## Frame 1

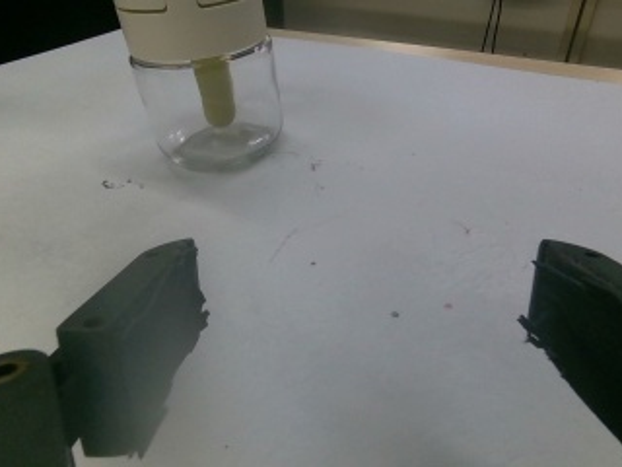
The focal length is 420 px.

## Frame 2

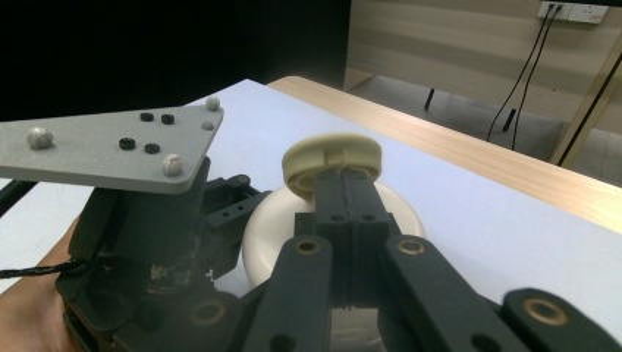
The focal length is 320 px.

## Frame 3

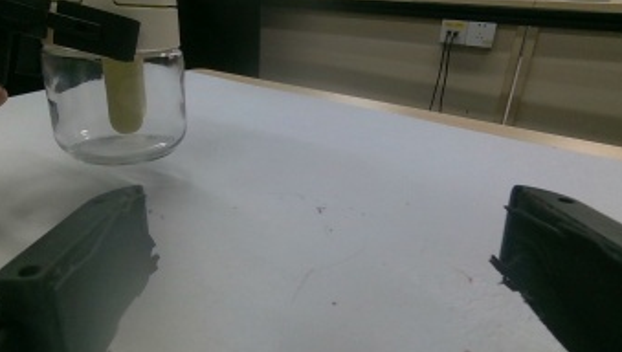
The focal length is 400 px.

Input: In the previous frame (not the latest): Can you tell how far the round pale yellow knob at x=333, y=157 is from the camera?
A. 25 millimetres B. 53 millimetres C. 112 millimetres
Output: C. 112 millimetres
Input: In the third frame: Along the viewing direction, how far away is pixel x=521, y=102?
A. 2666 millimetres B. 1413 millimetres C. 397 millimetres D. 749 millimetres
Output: B. 1413 millimetres
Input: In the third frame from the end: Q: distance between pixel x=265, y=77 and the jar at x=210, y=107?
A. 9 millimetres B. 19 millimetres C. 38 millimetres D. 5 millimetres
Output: C. 38 millimetres
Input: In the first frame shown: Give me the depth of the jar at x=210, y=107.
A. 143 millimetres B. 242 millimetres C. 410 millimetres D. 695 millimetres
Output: B. 242 millimetres
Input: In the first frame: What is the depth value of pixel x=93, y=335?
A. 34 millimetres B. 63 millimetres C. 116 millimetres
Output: B. 63 millimetres
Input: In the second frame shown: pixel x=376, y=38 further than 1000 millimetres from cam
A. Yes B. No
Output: A. Yes
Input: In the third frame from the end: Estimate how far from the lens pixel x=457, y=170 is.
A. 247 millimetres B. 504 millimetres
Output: A. 247 millimetres
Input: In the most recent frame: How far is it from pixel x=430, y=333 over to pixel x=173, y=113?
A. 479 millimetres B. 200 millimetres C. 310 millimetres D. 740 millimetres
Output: B. 200 millimetres
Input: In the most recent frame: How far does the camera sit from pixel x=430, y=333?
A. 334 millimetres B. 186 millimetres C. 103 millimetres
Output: B. 186 millimetres
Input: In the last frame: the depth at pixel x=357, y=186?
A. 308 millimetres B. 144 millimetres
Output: A. 308 millimetres
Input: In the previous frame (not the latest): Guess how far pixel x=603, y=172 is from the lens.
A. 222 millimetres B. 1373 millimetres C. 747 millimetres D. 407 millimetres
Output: B. 1373 millimetres
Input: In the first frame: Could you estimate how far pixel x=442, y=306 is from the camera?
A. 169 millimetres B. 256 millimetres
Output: A. 169 millimetres
